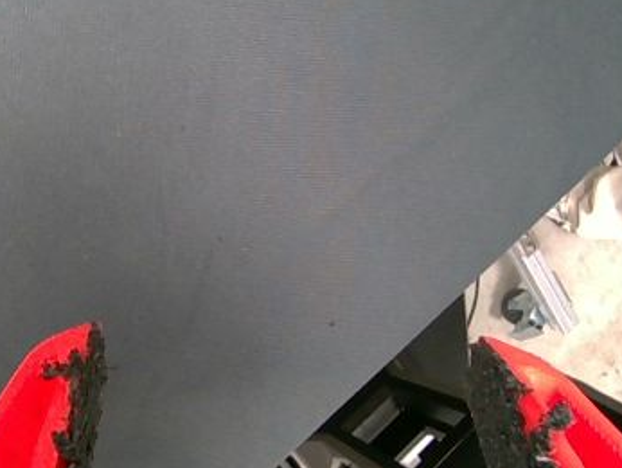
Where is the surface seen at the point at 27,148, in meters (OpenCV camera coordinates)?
(-0.082, -0.025, 0.193)

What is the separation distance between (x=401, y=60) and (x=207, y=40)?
0.07m

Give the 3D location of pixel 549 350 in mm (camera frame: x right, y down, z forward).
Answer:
(441, 215, 1389)

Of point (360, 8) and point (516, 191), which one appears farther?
point (516, 191)

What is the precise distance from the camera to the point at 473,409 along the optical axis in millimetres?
99

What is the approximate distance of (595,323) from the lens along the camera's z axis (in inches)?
56.56

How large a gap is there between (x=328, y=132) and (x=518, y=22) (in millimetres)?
91

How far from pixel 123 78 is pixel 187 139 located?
28 millimetres

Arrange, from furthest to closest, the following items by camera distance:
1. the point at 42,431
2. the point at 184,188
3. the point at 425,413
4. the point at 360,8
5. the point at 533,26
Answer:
the point at 425,413 > the point at 533,26 > the point at 360,8 > the point at 184,188 > the point at 42,431

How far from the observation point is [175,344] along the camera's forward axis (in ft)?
0.74

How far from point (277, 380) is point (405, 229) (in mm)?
71

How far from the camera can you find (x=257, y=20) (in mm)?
222

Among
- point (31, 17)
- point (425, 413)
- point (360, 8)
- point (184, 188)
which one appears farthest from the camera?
point (425, 413)

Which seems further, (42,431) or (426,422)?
(426,422)

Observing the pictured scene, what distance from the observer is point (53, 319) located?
205 mm

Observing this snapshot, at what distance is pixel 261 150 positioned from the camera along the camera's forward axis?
0.23 meters

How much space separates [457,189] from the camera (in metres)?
0.27

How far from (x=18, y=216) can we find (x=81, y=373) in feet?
0.42

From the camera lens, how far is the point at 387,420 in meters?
0.79

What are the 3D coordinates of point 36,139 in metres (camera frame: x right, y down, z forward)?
(-0.079, -0.027, 0.194)

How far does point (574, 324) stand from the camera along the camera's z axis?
130.7 cm

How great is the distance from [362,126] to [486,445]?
16.3 centimetres

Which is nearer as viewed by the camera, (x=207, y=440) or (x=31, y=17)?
(x=31, y=17)
